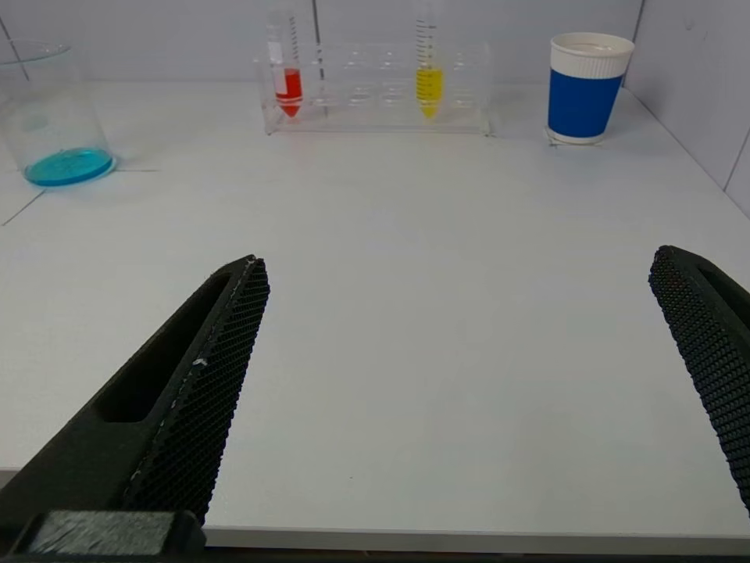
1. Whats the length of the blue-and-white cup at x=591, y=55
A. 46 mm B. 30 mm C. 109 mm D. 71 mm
C. 109 mm
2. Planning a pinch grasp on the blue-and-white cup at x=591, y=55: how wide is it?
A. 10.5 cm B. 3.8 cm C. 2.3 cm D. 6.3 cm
D. 6.3 cm
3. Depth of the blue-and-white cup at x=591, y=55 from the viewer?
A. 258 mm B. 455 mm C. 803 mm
B. 455 mm
